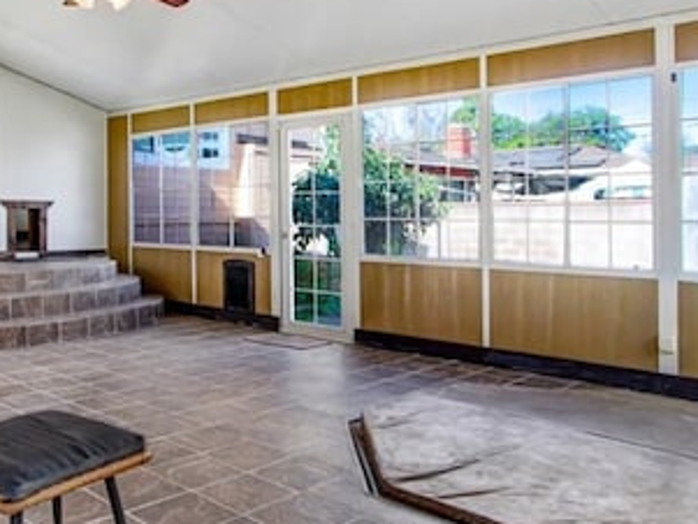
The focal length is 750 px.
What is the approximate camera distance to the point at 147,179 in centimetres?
884

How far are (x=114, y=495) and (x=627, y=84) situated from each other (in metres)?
4.41

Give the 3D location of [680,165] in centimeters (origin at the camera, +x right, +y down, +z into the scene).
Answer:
(210, -63, 512)

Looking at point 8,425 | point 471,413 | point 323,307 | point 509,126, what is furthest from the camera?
point 323,307

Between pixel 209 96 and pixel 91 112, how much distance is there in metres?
2.12

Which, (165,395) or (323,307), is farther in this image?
(323,307)

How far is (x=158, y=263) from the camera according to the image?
8.71 metres

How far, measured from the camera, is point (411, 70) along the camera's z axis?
6.34 m

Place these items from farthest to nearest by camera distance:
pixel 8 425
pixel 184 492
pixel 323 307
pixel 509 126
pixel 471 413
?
1. pixel 323 307
2. pixel 509 126
3. pixel 471 413
4. pixel 184 492
5. pixel 8 425

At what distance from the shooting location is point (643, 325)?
5.34 m

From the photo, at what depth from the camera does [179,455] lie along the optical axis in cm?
373

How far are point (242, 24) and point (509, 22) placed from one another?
6.98 feet

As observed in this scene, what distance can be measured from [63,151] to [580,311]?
20.6 feet

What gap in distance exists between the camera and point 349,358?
6.23 m

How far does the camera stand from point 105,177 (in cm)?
925

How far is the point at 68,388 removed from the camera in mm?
5021

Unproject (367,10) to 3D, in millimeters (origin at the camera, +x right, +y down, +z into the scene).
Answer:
(119, -1862, 5520)

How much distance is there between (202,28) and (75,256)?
3895 millimetres

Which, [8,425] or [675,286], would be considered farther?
[675,286]

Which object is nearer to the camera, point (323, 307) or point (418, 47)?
point (418, 47)

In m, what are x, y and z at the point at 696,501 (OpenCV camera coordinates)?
(1.41, 0.99, 3.34)

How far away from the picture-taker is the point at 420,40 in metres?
5.90

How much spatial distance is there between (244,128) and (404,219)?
7.22 ft
